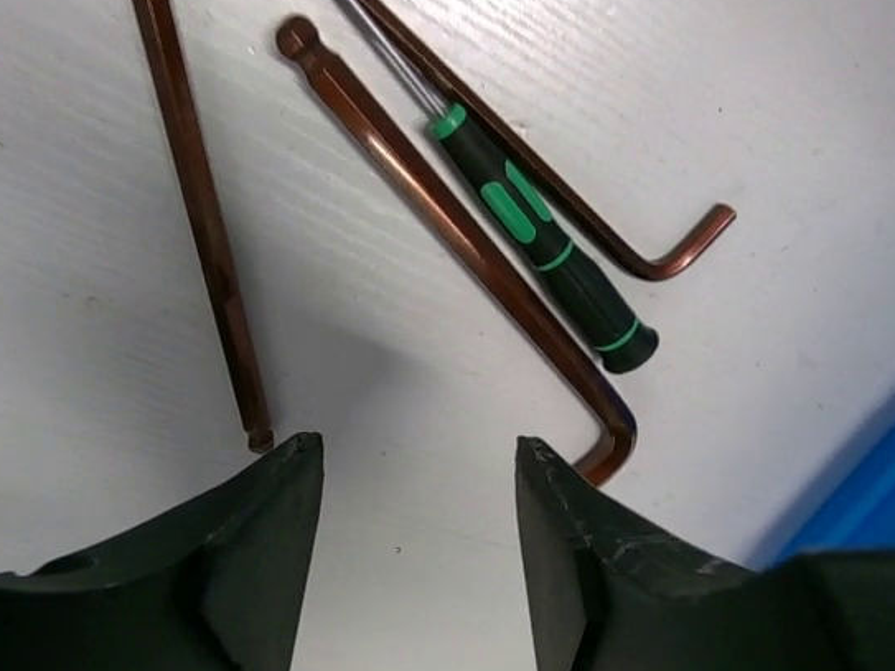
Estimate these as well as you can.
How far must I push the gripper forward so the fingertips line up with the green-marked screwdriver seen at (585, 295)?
I'd say 57 millimetres.
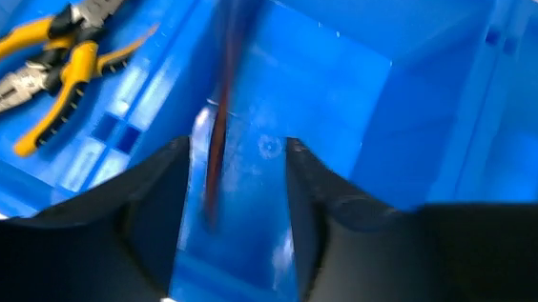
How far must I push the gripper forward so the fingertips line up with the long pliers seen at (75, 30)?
I'd say 119 millimetres.
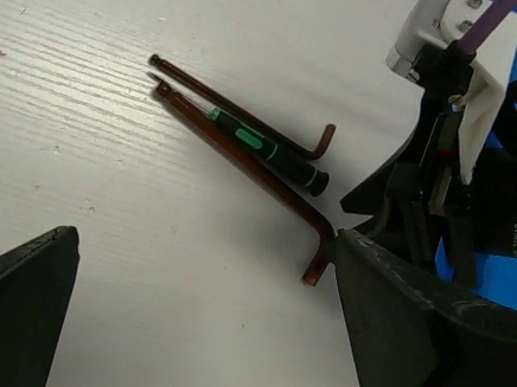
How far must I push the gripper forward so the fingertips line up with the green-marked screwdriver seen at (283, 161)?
I'd say 137 millimetres.
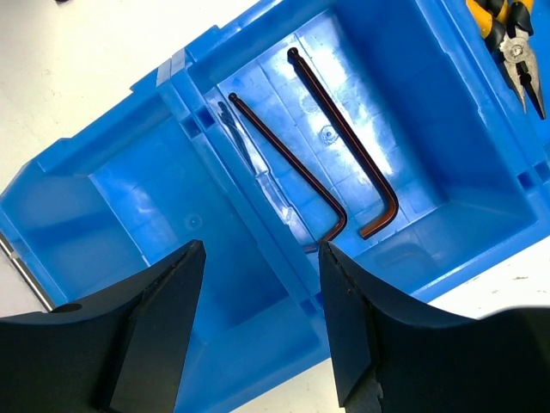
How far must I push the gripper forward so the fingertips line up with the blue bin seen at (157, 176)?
I'd say 147 millimetres.
